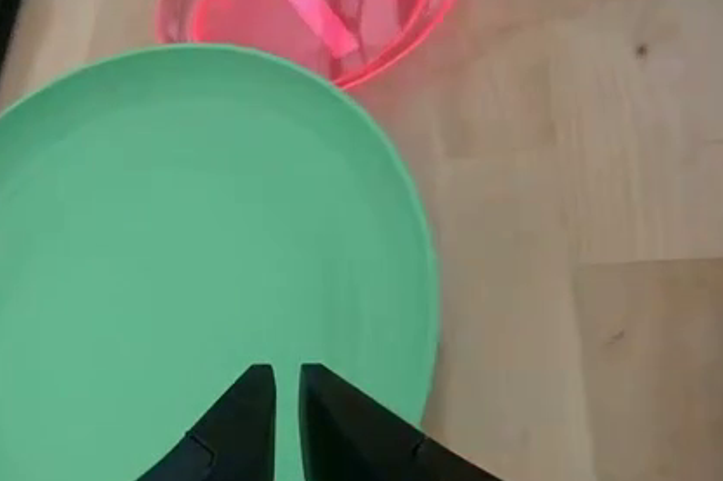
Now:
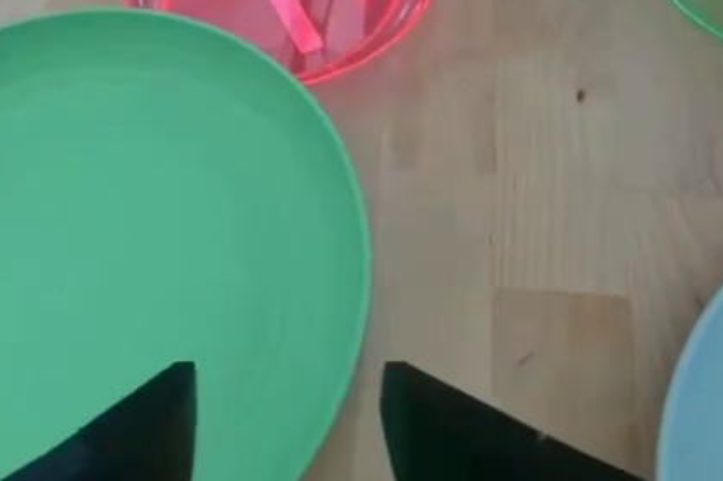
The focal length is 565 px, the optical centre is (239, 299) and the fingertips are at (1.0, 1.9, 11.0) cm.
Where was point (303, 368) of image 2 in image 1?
[382, 368]
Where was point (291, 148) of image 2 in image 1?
[339, 154]
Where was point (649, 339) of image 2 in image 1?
out of view
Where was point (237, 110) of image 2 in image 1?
[281, 125]
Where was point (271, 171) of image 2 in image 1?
[323, 179]
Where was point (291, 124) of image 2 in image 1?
[336, 130]
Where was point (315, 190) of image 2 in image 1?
[369, 192]
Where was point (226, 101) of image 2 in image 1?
[270, 118]
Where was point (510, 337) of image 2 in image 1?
[598, 315]
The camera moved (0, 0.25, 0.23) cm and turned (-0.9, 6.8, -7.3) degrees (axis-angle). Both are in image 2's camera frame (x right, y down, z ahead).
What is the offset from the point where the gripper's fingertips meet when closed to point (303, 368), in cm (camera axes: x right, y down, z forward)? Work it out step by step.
In image 1: (382, 368)
Lens distortion: small
Corrected for the turn = (382, 368) rotated by (0.9, -6.8, 7.3) degrees = (303, 371)
Disparity in y = 371 − 368 = 3 px, too small to triangulate
Depth ≈ 19.6 cm
Right of the camera = (x − centre x) × depth ÷ focal length = (303 − 239) × 19.6 ÷ 565 = 2.2 cm
Down from the camera = (y − centre y) × depth ÷ focal length = (368 − 299) × 19.6 ÷ 565 = 2.4 cm
From the fingertips = (right, down, depth) − fingertips = (2.2, 2.4, 19.6) − (1.0, 1.9, 11.0) = (1.2, 0.5, 8.6) cm
Between the fingers? no
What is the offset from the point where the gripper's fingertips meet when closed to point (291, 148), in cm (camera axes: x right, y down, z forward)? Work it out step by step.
In image 1: (339, 154)
Lens distortion: small
Corrected for the turn = (339, 154) rotated by (0.9, -6.8, 7.3) degrees = (289, 156)
Disparity in y = 156 − 148 = 8 px, too small to triangulate
Depth ≈ 22.2 cm
Right of the camera = (x − centre x) × depth ÷ focal length = (291 − 239) × 22.2 ÷ 565 = 2.0 cm
Down from the camera = (y − centre y) × depth ÷ focal length = (148 − 299) × 22.2 ÷ 565 = -5.9 cm
From the fingertips = (right, down, depth) − fingertips = (2.0, -5.9, 22.2) − (1.0, 1.9, 11.0) = (1.0, -7.8, 11.2) cm
Between the fingers? no
